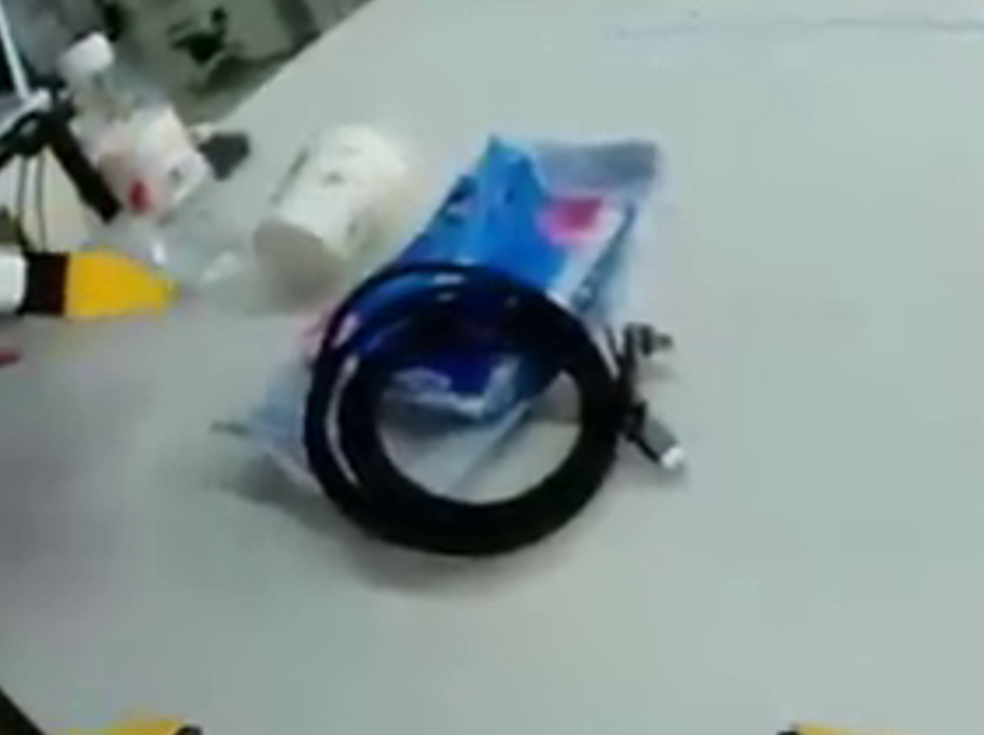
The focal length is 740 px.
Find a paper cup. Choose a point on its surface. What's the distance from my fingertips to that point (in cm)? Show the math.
Where the fingertips would meet: at (527, 682), depth ≈ 12.8 cm
Paper cup: at (344, 190), depth ≈ 37.6 cm
Ahead = object depth - fingertip depth = 37.6 - 12.8 = 24.8 cm
Right of the fingertips ≈ -7.5 cm
Down from the fingertips ≈ -15.5 cm
Distance = sqrt(ahead^2 + right^2 + down^2) = sqrt(24.8^2 + (-7.5)^2 + (-15.5)^2) = 30.2 cm
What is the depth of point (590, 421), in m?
0.246
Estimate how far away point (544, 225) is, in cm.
32.7
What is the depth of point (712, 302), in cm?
28.5
